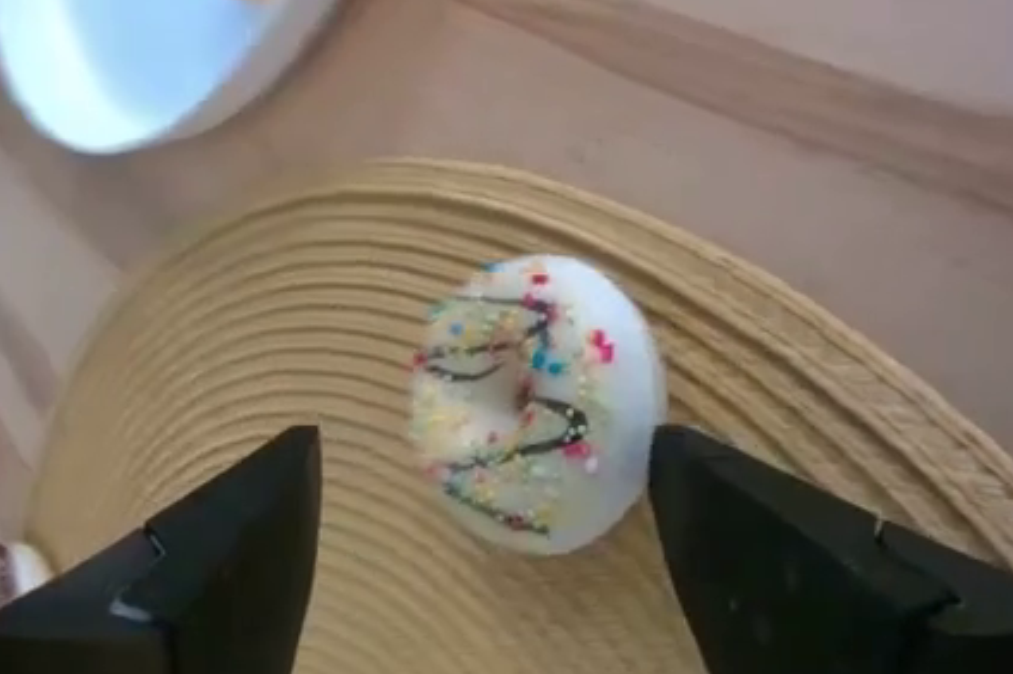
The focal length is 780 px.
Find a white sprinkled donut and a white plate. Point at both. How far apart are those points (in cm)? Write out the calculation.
White sprinkled donut: at (536, 378), depth ~ 11.9 cm
White plate: at (137, 53), depth ~ 23.5 cm
Difference across the image ~ 13.9 cm
Depth difference = 23.5 - 11.9 = 11.6 cm
Distance = sqrt(difference across the image**2 + depth difference**2) = sqrt(13.9**2 + 11.6**2) = 18.1 cm
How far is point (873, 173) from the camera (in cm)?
11.1
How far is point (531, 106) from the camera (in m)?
0.149
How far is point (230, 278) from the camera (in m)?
0.207
